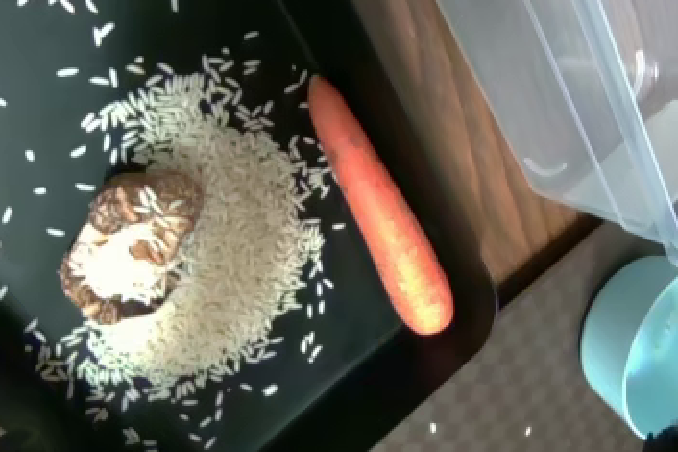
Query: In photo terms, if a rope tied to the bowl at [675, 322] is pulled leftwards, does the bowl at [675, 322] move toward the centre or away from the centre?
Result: toward the centre
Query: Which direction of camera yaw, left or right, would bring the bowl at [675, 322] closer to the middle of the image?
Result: right
